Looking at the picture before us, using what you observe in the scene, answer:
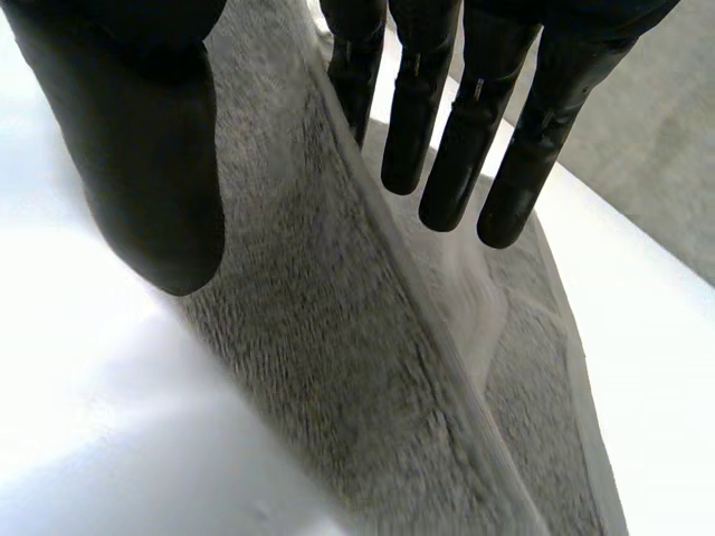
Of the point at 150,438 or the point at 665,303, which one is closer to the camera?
the point at 150,438

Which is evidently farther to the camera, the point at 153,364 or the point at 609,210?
the point at 609,210

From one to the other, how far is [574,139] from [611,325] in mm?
399

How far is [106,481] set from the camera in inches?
4.54

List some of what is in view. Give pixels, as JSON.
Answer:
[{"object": "towel", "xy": [335, 370]}]

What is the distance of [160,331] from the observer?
150 millimetres

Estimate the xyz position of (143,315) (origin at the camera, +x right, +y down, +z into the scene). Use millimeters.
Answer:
(-73, 18, 152)

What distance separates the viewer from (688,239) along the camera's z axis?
0.548 metres

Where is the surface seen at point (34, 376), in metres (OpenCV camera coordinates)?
(-0.092, 0.032, 0.126)

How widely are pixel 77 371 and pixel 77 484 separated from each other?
33 mm

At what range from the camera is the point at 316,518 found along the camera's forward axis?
0.430 feet

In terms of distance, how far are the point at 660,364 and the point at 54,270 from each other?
0.374m

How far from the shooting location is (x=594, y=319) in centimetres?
32.3

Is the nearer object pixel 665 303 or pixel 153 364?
pixel 153 364

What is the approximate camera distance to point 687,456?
9.74 inches

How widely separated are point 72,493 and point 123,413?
0.023 m

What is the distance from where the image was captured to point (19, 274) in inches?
5.68

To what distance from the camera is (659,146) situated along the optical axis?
1.833 ft
